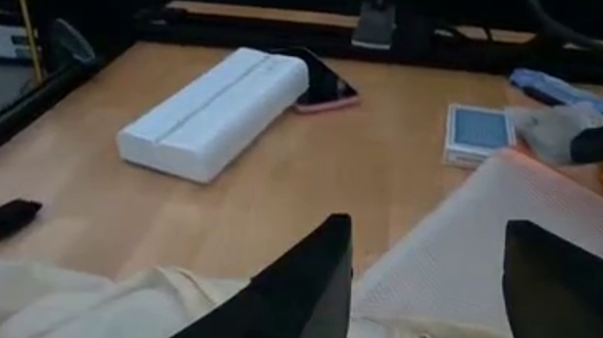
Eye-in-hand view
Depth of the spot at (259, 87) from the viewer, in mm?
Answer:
515
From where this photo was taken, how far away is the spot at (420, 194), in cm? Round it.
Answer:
43
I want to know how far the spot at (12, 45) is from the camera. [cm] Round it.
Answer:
315
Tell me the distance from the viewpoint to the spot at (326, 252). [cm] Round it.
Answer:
8
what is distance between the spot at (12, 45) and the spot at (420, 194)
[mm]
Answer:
3313
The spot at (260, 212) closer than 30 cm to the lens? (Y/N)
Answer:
N.
